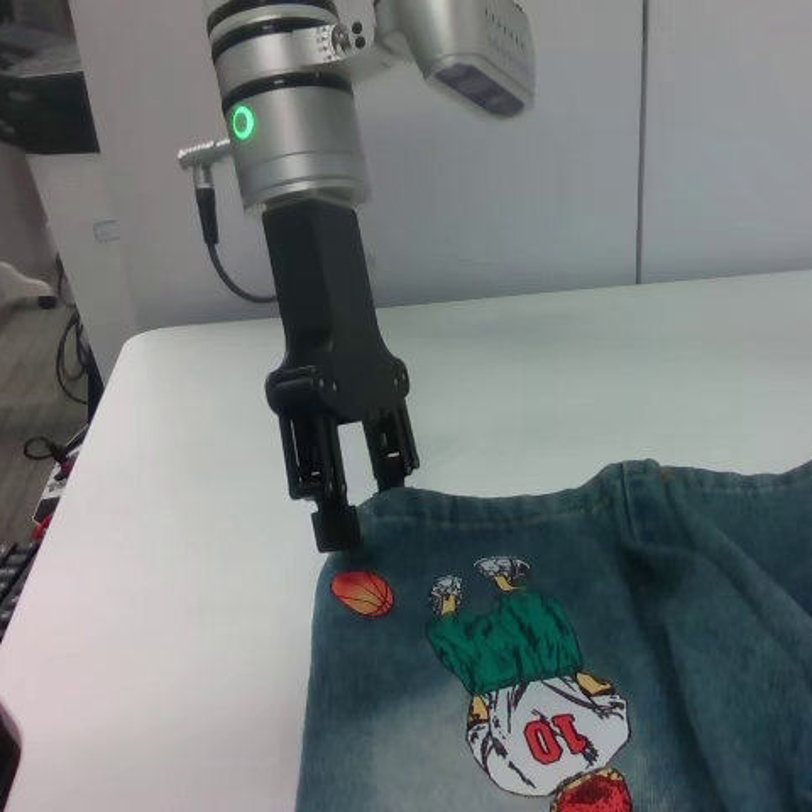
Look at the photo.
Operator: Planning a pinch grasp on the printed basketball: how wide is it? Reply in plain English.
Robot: A grasp on the printed basketball requires a jaw opening of about 2.5 cm.
